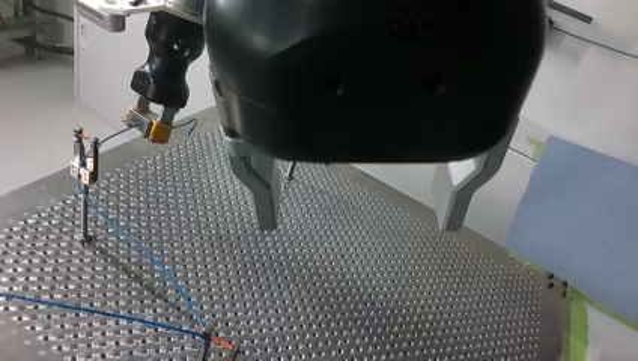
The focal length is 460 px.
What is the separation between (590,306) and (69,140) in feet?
6.091

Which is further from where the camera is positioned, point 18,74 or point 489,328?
point 18,74

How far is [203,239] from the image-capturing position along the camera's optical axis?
689mm

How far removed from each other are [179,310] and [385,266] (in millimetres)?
347

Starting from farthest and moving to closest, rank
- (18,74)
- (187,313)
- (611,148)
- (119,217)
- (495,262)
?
(18,74) → (611,148) → (495,262) → (119,217) → (187,313)

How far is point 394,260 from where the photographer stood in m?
0.792

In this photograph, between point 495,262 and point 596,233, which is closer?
point 495,262

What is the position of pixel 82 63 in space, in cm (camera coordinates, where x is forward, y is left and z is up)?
(193.5, 101.4, 53.4)

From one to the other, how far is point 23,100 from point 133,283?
178.3 cm

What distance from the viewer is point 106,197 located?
692 mm

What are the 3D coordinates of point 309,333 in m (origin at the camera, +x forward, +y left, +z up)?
(0.616, 0.018, -0.192)

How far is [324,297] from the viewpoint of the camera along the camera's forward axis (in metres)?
0.676

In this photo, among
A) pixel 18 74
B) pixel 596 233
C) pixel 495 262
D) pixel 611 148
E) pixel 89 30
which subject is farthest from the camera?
pixel 18 74

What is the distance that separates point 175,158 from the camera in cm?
82.0

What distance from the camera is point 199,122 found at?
943 mm

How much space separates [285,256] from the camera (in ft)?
2.349

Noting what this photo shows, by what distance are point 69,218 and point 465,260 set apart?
0.664 metres

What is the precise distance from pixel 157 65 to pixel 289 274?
344 millimetres

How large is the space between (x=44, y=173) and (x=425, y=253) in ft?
4.776

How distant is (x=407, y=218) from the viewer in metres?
0.908

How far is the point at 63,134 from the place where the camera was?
1863 mm

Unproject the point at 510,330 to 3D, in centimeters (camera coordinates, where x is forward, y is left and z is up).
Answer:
(74.9, -30.6, -22.7)

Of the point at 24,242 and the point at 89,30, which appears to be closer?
the point at 24,242
